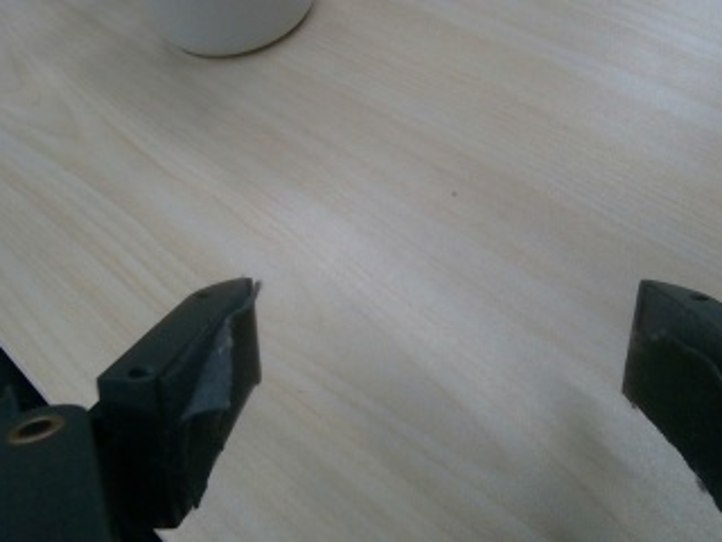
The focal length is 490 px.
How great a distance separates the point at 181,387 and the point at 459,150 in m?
0.13

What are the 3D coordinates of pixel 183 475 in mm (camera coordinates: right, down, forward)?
(-24, 28, 69)

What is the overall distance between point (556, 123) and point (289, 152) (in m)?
0.09

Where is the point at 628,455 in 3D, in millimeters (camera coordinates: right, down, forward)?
(66, 45, 115)

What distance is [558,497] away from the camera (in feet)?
0.37

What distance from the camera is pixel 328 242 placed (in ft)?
0.52

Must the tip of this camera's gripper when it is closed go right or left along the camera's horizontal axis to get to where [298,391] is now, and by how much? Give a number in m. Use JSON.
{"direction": "left", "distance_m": 0.034}

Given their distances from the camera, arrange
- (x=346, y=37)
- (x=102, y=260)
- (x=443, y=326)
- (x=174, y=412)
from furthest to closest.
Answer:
(x=346, y=37) > (x=102, y=260) > (x=443, y=326) > (x=174, y=412)

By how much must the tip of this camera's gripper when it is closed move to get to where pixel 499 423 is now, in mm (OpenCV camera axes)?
(19, 33, 12)

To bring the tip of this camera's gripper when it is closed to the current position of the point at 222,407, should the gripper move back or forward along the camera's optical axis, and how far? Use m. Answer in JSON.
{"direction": "back", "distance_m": 0.032}

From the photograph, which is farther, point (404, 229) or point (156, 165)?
point (156, 165)

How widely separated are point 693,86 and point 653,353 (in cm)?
13.1

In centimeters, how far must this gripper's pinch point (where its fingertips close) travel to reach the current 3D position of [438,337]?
2.9

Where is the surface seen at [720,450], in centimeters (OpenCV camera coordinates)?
(5.4, 2.7, 6.9)

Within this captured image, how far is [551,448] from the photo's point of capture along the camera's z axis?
119 millimetres

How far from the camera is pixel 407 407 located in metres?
0.13

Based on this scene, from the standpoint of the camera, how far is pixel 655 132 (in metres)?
0.16

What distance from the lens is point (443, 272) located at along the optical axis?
0.479ft

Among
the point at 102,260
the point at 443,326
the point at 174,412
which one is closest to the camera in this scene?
the point at 174,412

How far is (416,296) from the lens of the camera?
144 millimetres

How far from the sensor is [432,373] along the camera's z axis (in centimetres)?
13.3

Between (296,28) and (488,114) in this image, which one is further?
(296,28)

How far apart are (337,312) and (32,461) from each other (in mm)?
93

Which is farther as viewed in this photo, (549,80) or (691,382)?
(549,80)

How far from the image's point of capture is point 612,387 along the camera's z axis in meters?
0.12

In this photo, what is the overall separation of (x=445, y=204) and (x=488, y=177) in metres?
0.02

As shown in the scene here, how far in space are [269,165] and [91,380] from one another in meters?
0.09
